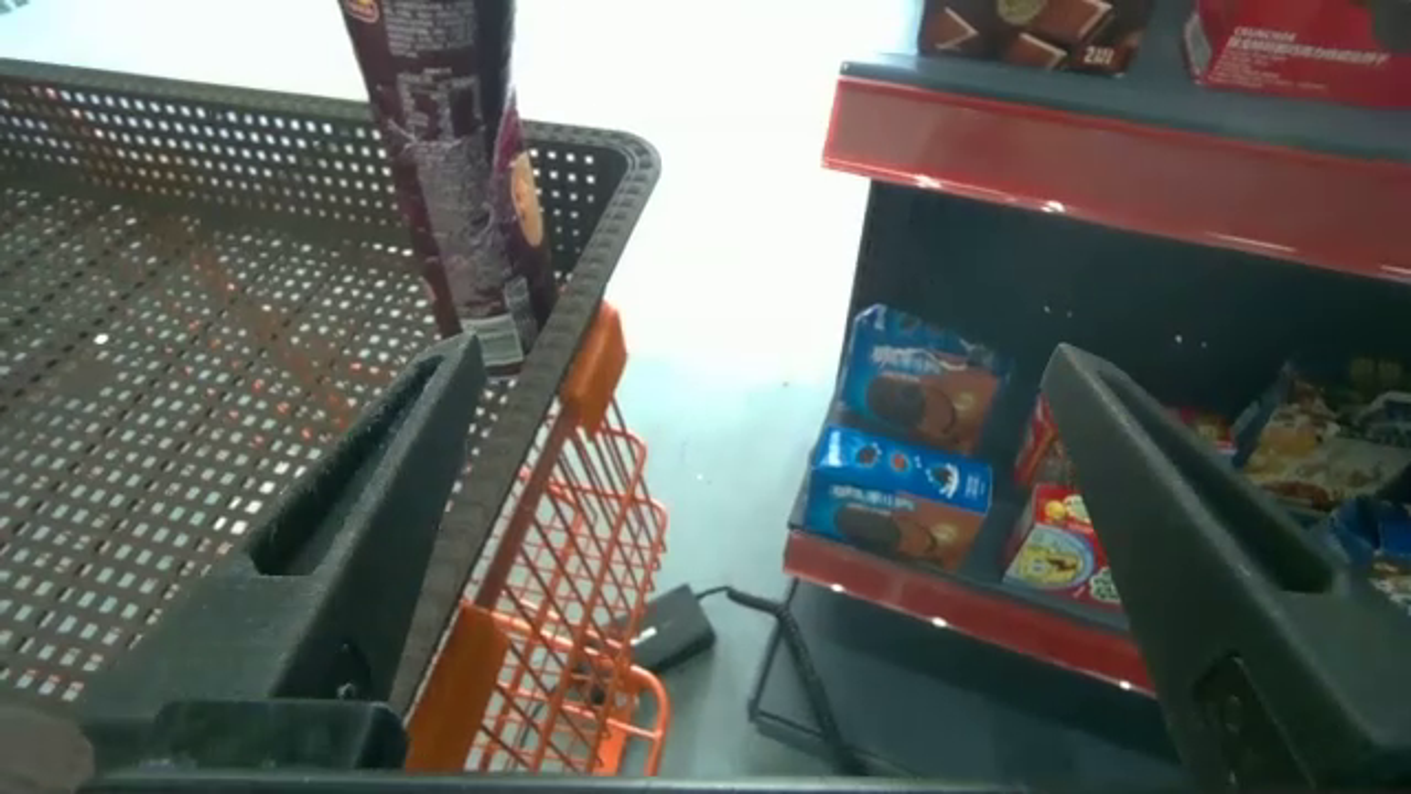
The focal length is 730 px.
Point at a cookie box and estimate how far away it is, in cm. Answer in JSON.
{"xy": [898, 495], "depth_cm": 53.7}
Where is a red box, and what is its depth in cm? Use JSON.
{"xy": [1290, 47], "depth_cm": 28.7}
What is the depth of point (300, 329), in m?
0.396
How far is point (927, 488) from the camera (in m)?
0.534
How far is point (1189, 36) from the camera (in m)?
0.321
